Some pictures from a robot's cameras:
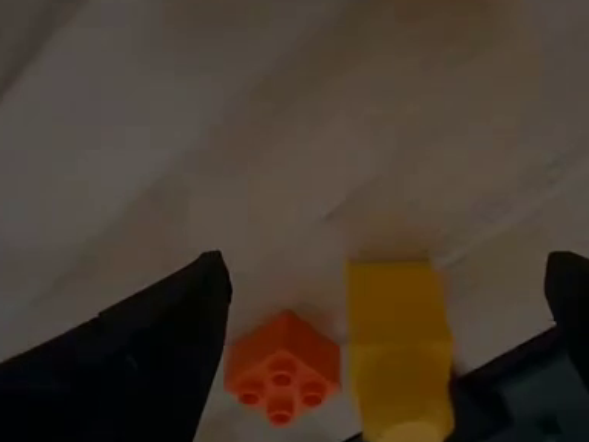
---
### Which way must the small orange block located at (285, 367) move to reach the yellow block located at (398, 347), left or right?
right

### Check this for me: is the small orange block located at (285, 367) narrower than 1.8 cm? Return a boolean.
false

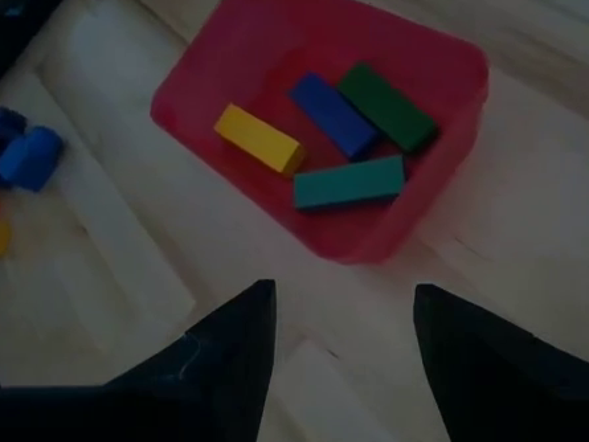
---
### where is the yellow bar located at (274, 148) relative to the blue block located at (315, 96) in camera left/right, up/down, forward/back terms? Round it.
3 cm left, then 4 cm down, then 0 cm forward

